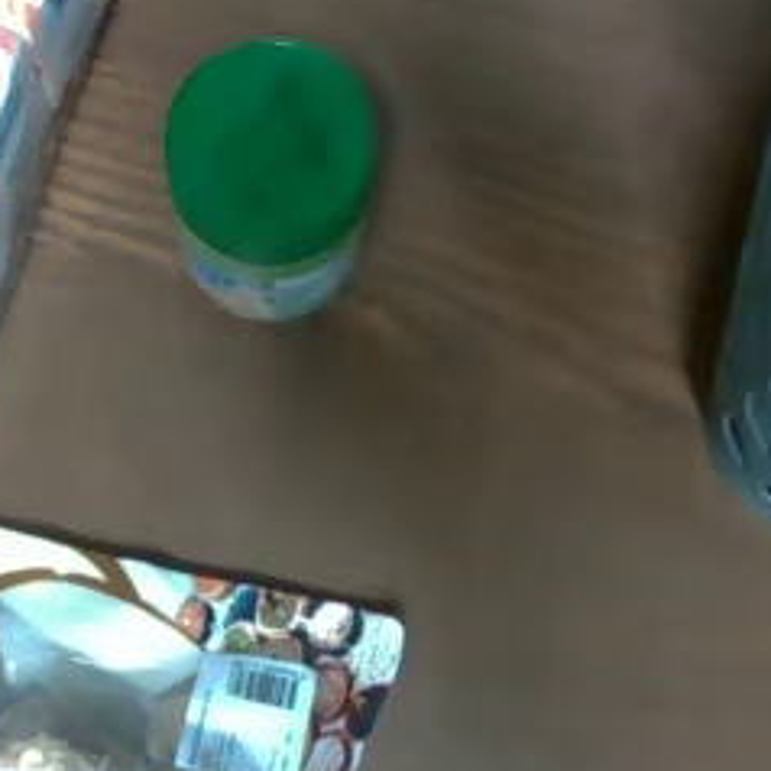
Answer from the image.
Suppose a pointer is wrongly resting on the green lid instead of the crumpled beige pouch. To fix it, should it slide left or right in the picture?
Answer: left
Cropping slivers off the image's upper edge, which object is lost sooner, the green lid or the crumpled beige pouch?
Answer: the green lid
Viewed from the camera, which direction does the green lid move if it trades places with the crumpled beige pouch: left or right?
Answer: left
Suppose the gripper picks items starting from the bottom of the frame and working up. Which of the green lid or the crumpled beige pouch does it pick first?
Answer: the crumpled beige pouch
